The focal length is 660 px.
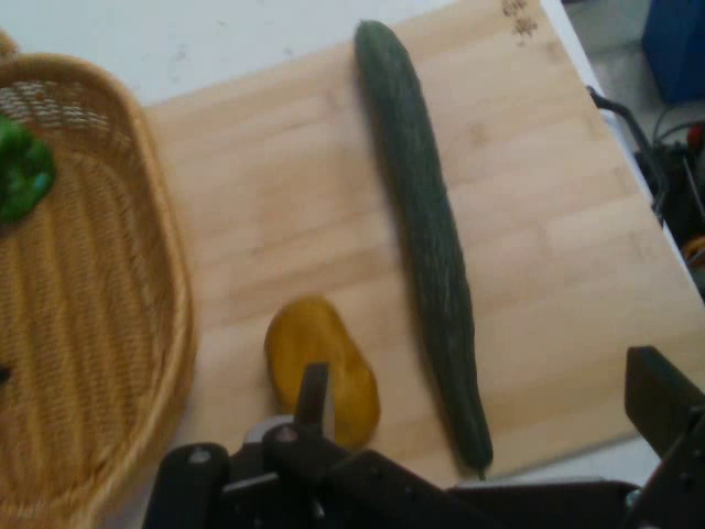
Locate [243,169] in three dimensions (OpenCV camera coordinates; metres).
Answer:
(-0.083, -0.072, 0.507)

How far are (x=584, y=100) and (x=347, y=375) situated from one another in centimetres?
26.6

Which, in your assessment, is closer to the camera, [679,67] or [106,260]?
[106,260]

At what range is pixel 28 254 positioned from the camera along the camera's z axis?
0.51 metres

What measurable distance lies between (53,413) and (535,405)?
1.037 feet

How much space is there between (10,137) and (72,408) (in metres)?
0.20

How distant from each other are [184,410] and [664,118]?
97.8 centimetres

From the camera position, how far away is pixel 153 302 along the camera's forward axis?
473 mm

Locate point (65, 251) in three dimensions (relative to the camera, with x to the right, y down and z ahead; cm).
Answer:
(-21.6, -0.9, 50.4)

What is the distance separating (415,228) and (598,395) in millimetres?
151

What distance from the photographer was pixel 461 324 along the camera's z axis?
1.338ft

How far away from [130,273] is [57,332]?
6.4cm

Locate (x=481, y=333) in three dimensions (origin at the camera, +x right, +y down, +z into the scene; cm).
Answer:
(8.2, 4.5, 42.7)

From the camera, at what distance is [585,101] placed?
483mm

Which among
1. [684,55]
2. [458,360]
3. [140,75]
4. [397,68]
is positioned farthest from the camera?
[684,55]

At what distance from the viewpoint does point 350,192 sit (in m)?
0.48

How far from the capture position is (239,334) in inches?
17.90

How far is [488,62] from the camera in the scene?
510 mm

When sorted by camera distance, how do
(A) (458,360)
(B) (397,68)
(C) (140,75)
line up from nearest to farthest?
(A) (458,360)
(B) (397,68)
(C) (140,75)

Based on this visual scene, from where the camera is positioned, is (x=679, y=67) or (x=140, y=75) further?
(x=679, y=67)

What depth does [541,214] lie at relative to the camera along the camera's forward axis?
0.45 m

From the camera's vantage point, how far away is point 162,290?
1.550 feet

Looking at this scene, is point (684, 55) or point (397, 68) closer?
point (397, 68)
